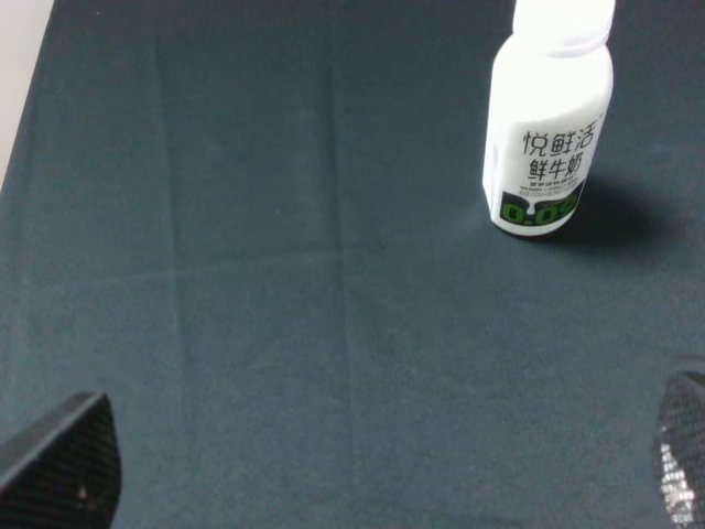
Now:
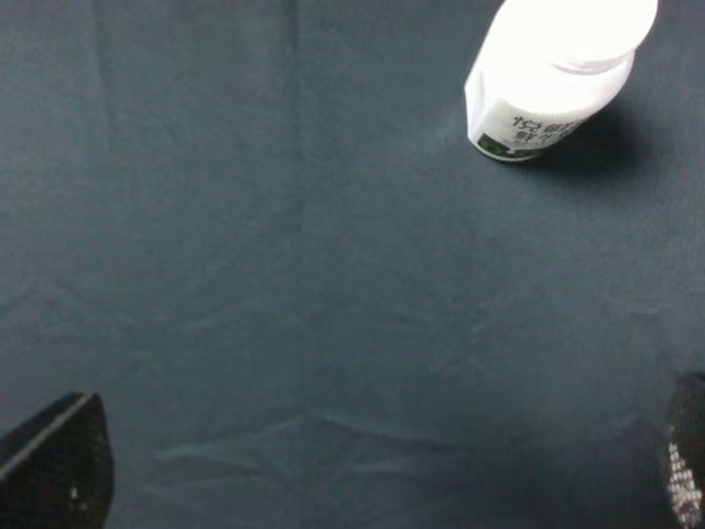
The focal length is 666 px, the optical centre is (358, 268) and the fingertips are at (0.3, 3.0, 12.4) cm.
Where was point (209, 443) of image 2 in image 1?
out of view
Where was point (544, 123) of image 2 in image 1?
[549, 134]
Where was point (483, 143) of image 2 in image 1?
[504, 211]
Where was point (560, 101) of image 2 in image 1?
[558, 103]
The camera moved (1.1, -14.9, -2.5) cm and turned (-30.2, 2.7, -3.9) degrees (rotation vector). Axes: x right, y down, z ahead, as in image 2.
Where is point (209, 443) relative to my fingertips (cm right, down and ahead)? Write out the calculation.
Match in image 1: out of view, so can't triangulate
Estimated depth ≈ 36.0 cm
Right of the camera = (x − centre x) × depth / focal length = (209 − 358) × 36.0 / 666 = -8.1 cm
Down from the camera = (y − centre y) × depth / focal length = (443 − 268) × 36.0 / 666 = 9.5 cm
Offset = (right, down, depth) − fingertips = (-8.1, 9.5, 36.0) − (0.3, 3.0, 12.4) = (-8.4, 6.5, 23.6) cm
Is that point where the fingertips would close? no
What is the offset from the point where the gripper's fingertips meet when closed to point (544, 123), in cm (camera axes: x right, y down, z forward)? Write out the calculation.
Match in image 1: (549, 134)
Lens distortion: small
Corrected for the turn = (549, 134) rotated by (30.2, -2.7, 3.9) degrees = (592, -297)
Shift in y = -297 − 123 = -420 px
Pixels from centre = -297 − 268 = -565 px
Depth = (focal length × move down − pixels from centre × move ahead) / shift = (666 × (-14.9) − (-565) × (-2.5)) / (-420) = (-9923.4 − 1412.5) / (-420) = -11335.9 / (-420) = 27.0 cm
Right of the camera = (x − centre x) × depth / focal length = (544 − 358) × 27.0 / 666 = 7.5 cm
Down from the camera = (y − centre y) × depth / focal length = (123 − 268) × 27.0 / 666 = -5.9 cm
Offset = (right, down, depth) − fingertips = (7.5, -5.9, 27.0) − (0.3, 3.0, 12.4) = (7.2, -8.9, 14.6) cm
Is that point where the fingertips would close? no
